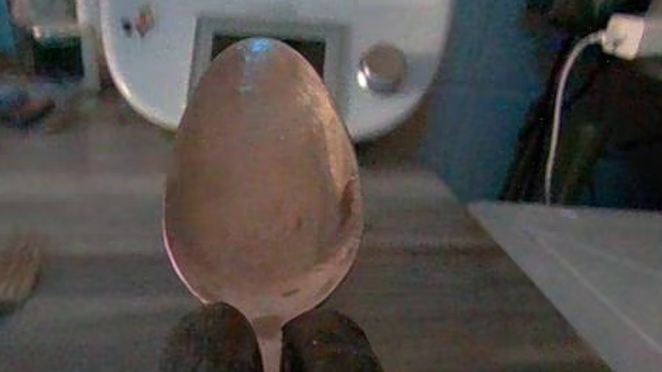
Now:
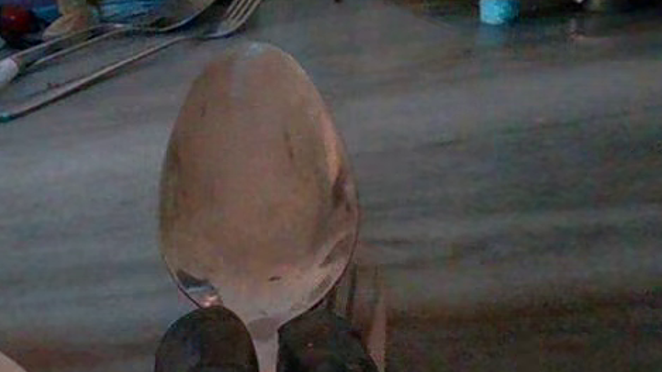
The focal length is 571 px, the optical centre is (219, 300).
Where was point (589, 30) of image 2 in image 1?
hidden
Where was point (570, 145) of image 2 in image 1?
hidden
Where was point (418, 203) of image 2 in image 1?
[93, 225]
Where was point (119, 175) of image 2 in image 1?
out of view
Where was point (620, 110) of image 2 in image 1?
hidden
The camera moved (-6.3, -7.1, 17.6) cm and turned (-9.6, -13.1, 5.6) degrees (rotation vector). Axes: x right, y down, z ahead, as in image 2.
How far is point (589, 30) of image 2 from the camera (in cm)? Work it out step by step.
Same point in image 1: hidden, so can't triangulate
Depth ≈ 24.0 cm
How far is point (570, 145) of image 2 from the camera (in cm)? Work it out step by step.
Same point in image 1: hidden, so can't triangulate
Depth ≈ 17.5 cm
